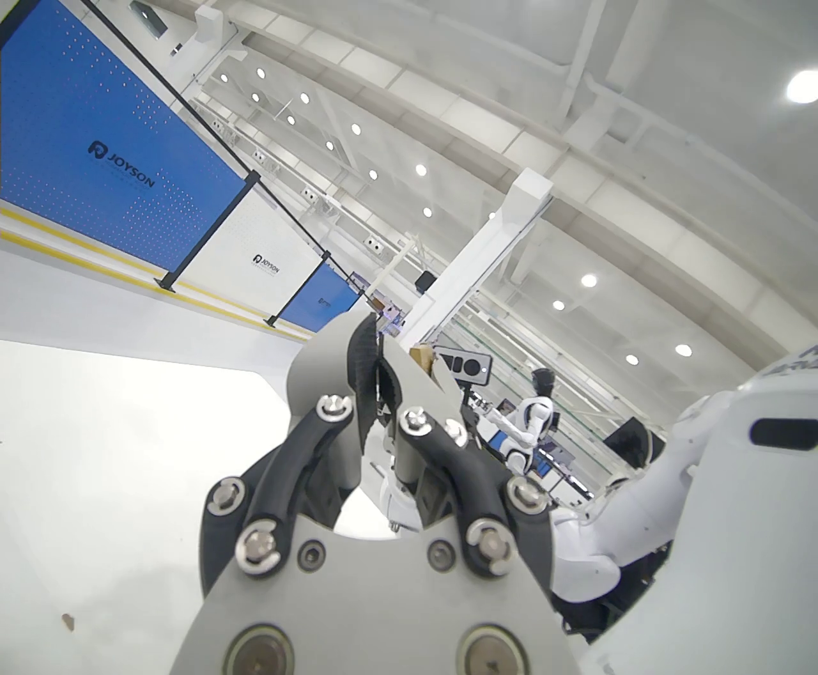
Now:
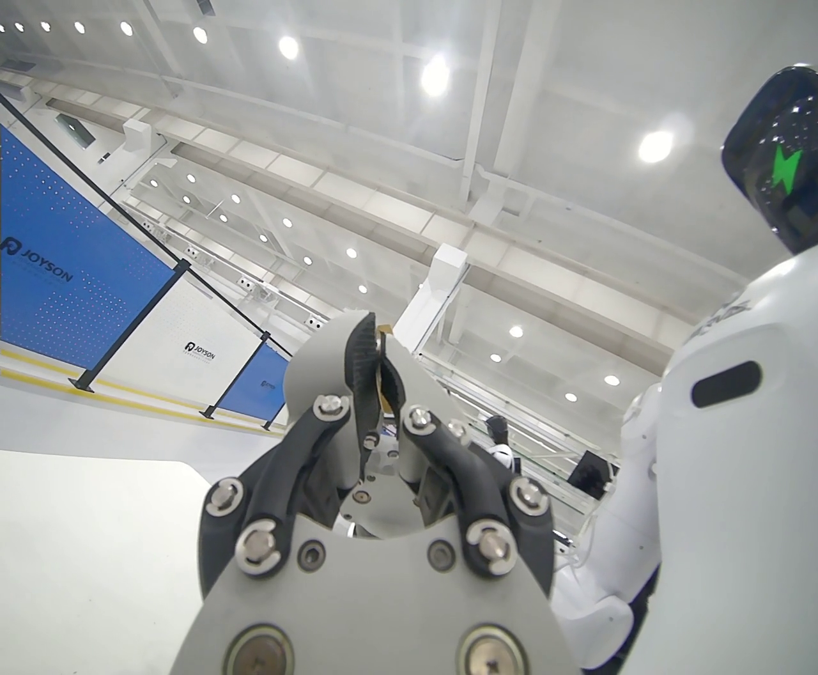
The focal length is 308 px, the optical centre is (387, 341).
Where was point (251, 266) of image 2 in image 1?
[316, 176]
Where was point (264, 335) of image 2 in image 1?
[325, 254]
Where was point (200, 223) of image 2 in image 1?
[268, 125]
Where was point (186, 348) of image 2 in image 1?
[254, 259]
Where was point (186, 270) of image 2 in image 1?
[256, 181]
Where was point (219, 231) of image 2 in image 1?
[286, 134]
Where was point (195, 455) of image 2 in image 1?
[259, 358]
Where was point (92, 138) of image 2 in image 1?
[164, 27]
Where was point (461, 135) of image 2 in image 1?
[573, 34]
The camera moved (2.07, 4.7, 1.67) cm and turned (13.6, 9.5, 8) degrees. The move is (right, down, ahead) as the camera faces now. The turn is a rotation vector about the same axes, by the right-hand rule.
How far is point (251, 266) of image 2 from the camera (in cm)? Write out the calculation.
Same point in image 1: (316, 176)
Lens distortion: small
With the camera's turn undone = (316, 176) rotated by (-13.6, -9.5, -8) degrees = (252, 269)
Disparity in y = 269 − 266 = 3 px, too small to triangulate
Depth by eye ≈ 893.1 cm
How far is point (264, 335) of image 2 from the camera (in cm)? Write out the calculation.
Same point in image 1: (325, 254)
Lens distortion: small
With the camera's turn undone = (325, 254) rotated by (-13.6, -9.5, -8) degrees = (266, 340)
Disparity in y = 340 − 335 = 5 px, too small to triangulate
Depth by eye ≈ 352.5 cm
